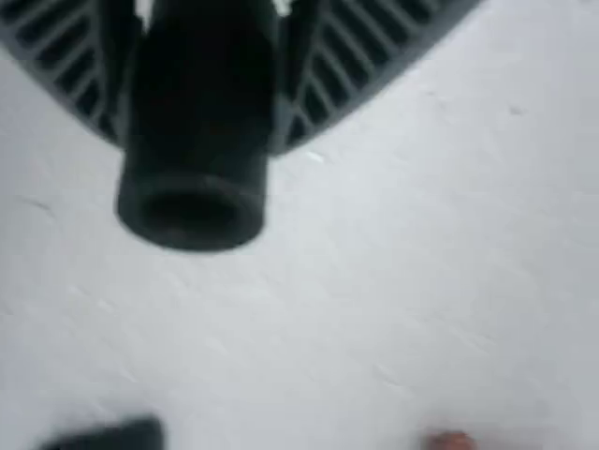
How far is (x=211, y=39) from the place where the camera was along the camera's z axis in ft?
0.204

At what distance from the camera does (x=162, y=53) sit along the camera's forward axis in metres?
0.062

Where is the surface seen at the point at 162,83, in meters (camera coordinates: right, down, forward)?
(-0.021, -0.020, 0.061)

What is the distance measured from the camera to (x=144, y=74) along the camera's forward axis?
0.062 m

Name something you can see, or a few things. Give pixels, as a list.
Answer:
- black sleeve [196, 158]

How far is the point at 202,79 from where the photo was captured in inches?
2.37

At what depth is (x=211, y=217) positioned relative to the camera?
6.6 cm

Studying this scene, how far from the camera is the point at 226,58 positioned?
0.204 ft

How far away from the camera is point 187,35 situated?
0.205 feet

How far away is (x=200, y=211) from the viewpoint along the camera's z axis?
0.066 m

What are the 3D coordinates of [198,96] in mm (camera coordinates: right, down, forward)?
(-16, -18, 59)
